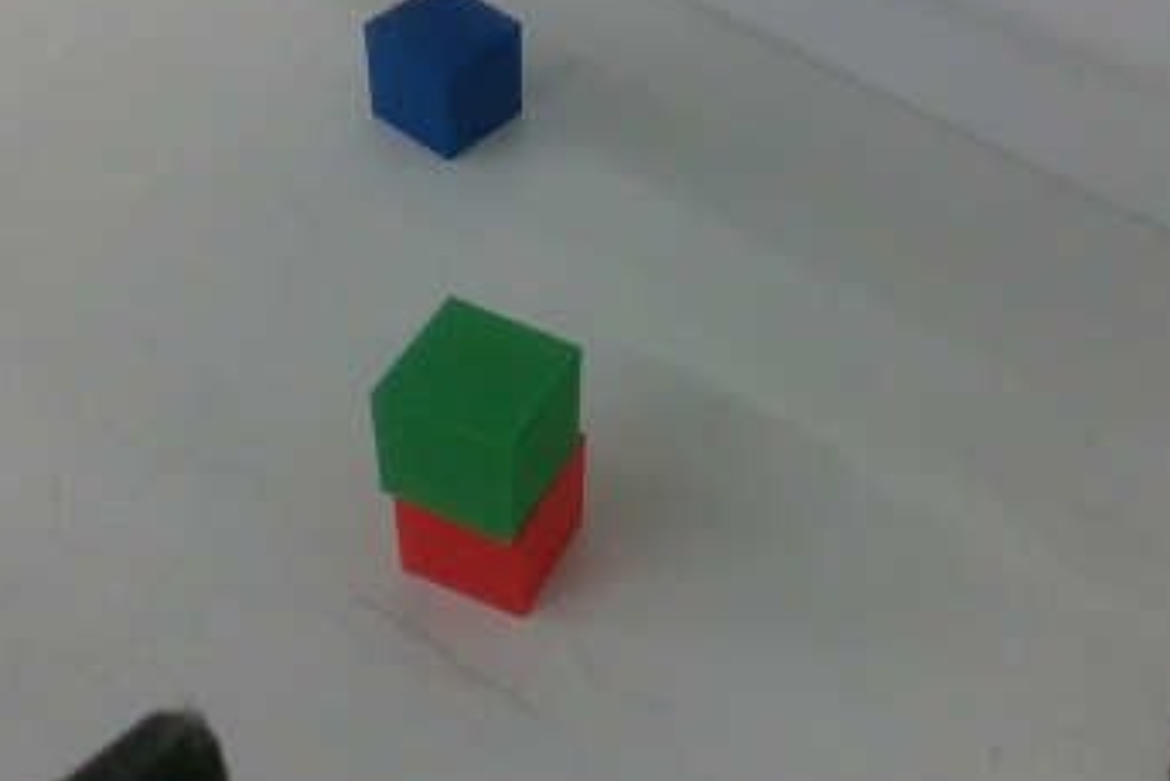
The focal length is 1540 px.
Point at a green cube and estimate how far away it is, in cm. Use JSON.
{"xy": [479, 390], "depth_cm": 49.1}
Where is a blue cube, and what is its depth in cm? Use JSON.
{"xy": [441, 42], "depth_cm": 69.5}
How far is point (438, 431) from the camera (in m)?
0.49
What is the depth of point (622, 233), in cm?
69.5
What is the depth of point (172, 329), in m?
0.64
